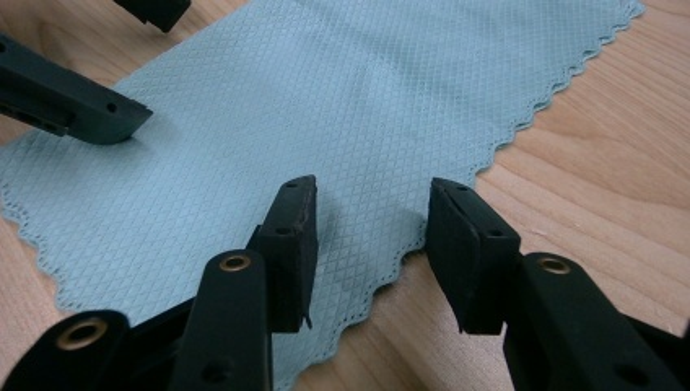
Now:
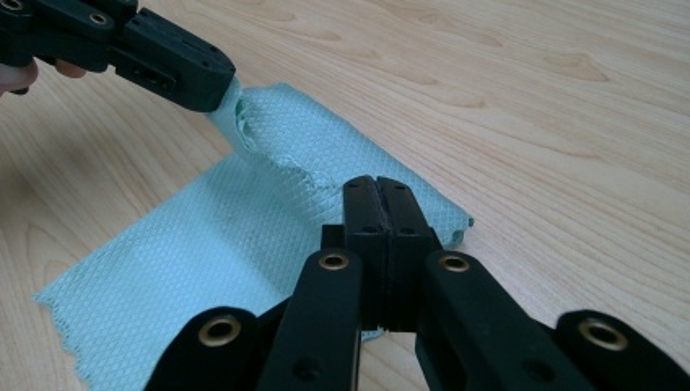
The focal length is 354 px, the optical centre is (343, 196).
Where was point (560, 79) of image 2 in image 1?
out of view
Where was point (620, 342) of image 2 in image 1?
on the gripper
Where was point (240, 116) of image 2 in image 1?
moved
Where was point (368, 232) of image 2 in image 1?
on the gripper
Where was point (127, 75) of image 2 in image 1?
moved
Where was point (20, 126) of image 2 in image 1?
out of view
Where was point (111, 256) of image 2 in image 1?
[150, 58]
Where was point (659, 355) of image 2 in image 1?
on the gripper
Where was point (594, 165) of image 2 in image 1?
out of view
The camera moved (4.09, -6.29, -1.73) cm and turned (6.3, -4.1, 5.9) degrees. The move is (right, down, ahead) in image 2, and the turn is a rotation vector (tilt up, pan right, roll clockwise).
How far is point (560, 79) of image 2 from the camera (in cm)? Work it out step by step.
Same point in image 1: out of view, so can't triangulate
Estimated depth: about 21.3 cm
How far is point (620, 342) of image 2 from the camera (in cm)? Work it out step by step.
Same point in image 1: it moves with the camera, so can't triangulate
Estimated depth: about 5.5 cm
